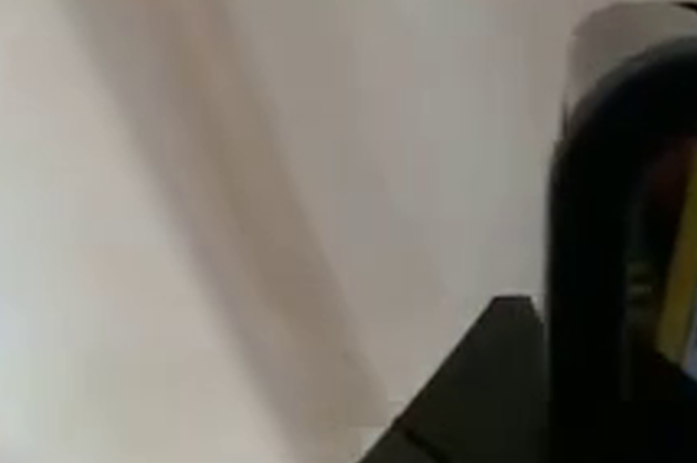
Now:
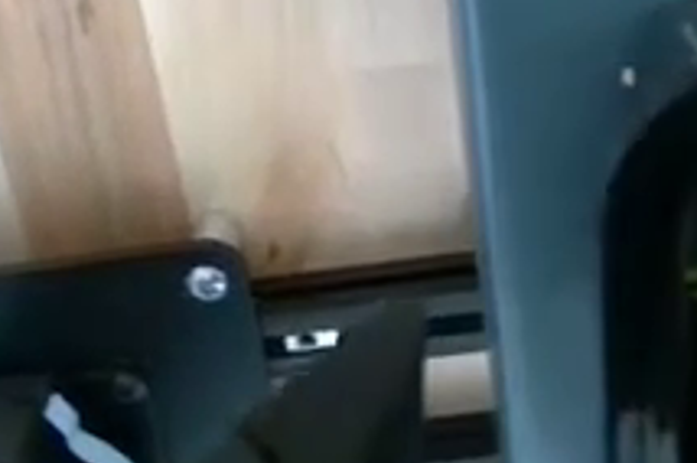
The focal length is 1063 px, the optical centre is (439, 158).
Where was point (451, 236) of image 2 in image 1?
out of view
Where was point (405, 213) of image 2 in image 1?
out of view
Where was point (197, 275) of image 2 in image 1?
out of view
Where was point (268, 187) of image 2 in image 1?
out of view
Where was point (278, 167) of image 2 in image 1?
out of view
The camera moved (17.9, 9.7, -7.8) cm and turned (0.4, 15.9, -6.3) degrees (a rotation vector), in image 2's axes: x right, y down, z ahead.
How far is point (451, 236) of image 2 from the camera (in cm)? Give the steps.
In image 1: out of view, so can't triangulate
Estimated depth ≈ 29.3 cm
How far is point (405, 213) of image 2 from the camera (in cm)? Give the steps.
In image 1: out of view, so can't triangulate
Estimated depth ≈ 28.9 cm
